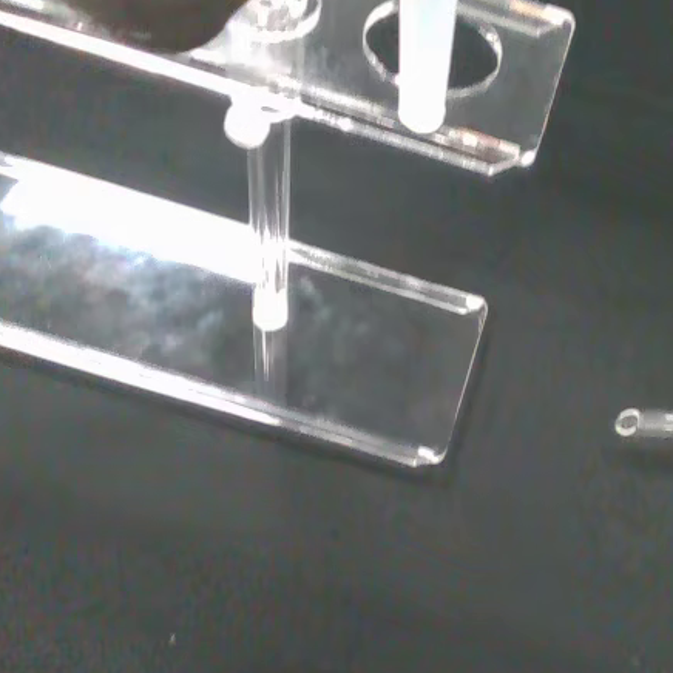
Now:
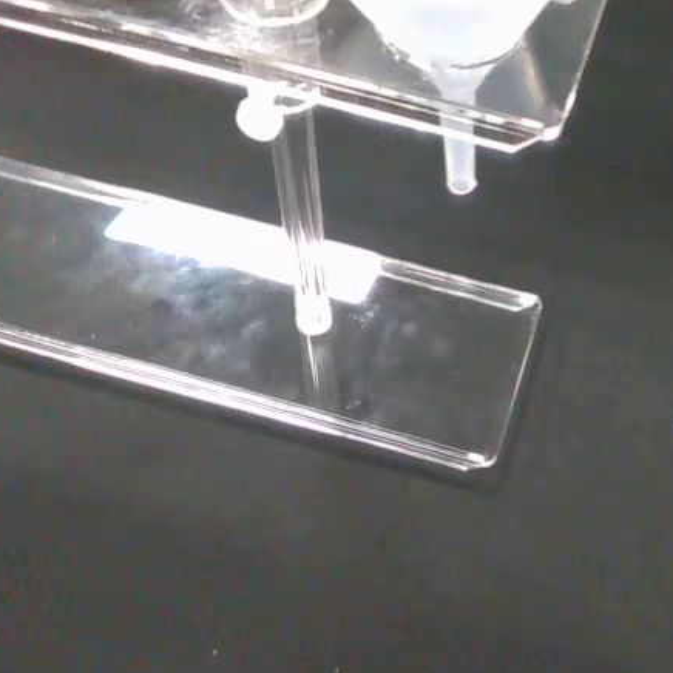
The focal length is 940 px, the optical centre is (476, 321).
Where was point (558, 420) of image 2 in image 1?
[501, 418]
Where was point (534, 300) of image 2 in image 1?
[480, 302]
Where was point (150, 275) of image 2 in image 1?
[105, 264]
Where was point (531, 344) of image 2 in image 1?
[478, 346]
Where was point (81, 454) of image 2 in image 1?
[36, 440]
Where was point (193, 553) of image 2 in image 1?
[150, 539]
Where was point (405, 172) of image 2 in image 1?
[358, 174]
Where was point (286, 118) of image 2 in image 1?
[270, 127]
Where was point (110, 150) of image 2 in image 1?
[63, 138]
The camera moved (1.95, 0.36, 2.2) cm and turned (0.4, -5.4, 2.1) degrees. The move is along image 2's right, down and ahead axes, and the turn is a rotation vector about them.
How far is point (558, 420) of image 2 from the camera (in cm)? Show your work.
In image 1: (501, 418)
Lens distortion: small
Without the rotation = (501, 418) rotated by (-0.4, 5.4, -2.1) degrees = (594, 423)
Parallax in x = 594 - 558 = 36 px
Pixels from centre = 594 - 476 = 118 px
Depth = (focal length * move right - pixels from centre * move ahead) / parallax = (940 * 1.95 - 118 * 2.2) / 36 = (1833 - 259.6) / 36 = 1573.4 / 36 = 43.7 cm
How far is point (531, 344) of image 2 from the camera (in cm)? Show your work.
In image 1: (478, 346)
Lens distortion: small
Without the rotation = (478, 346) rotated by (-0.4, 5.4, -2.1) degrees = (568, 351)
Parallax in x = 568 - 531 = 37 px
Pixels from centre = 568 - 476 = 92 px
Depth = (focal length * move right - pixels from centre * move ahead) / parallax = (940 * 1.95 - 92 * 2.2) / 37 = (1833 - 202.4) / 37 = 1630.6 / 37 = 44.1 cm
